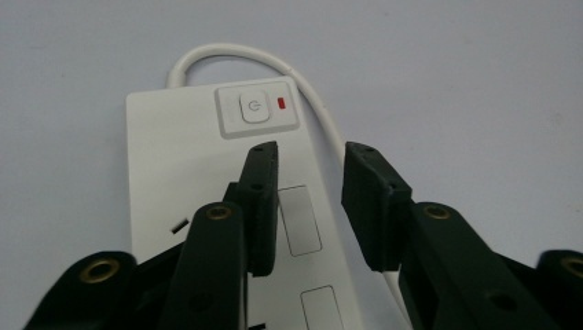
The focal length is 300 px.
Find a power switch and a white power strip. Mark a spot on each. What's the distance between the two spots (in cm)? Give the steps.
Power switch: pixel (253, 98), depth ≈ 14.8 cm
White power strip: pixel (197, 127), depth ≈ 14.1 cm
Difference in the image plane ≈ 3.0 cm
Depth difference = 14.8 − 14.1 = 0.7 cm
Distance = √(difference in the image plane² + depth difference²) = √(3.0² + 0.7²) = 3.1 cm
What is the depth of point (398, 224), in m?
0.080
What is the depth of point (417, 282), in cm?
7.2
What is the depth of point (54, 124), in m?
0.158
